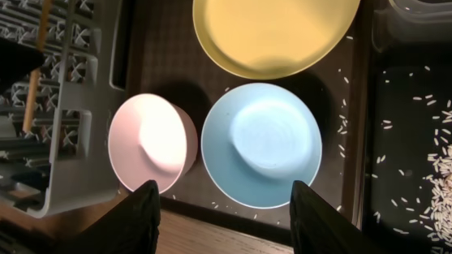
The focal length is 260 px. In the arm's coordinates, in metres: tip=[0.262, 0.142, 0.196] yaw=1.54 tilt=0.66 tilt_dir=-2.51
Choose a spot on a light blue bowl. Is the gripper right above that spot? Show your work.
Light blue bowl: pixel (260, 140)
Where the gripper would land: (304, 154)
Gap right in the image ≈ -0.047 m
Gap up in the image ≈ 0.013 m
Image right, in the arm's axes = (cos(yaw), sin(yaw)) = (cos(1.54), sin(1.54)) = (0.031, 1.000)
Image up, in the arm's axes = (-sin(yaw), cos(yaw)) = (-1.000, 0.031)
Move = gap right · image right + gap up · image up = -0.047 · (0.031, 1.000) + 0.013 · (-1.000, 0.031) = (-0.014, -0.047) m
New position = tip + move = (0.262, 0.142) + (-0.014, -0.047) = (0.248, 0.095) m
Length of the move = √((-0.014)² + (-0.047)²) = 0.049 m
Lined up (within 0.02 m)? 0.049 ≥ 0.02, so no
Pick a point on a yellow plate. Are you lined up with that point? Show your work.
Yellow plate: pixel (275, 7)
Where the gripper would land: (304, 154)
Gap right in the image ≈ -0.030 m
Gap up in the image ≈ 0.163 m
Image right, in the arm's axes = (cos(yaw), sin(yaw)) = (cos(1.54), sin(1.54)) = (0.031, 1.000)
Image up, in the arm's axes = (-sin(yaw), cos(yaw)) = (-1.000, 0.031)
Move = gap right · image right + gap up · image up = -0.030 · (0.031, 1.000) + 0.163 · (-1.000, 0.031) = (-0.164, -0.025) m
New position = tip + move = (0.262, 0.142) + (-0.164, -0.025) = (0.098, 0.117) m
Length of the move = √((-0.164)² + (-0.025)²) = 0.166 m
Lined up (within 0.02 m)? 0.166 ≥ 0.02, so no
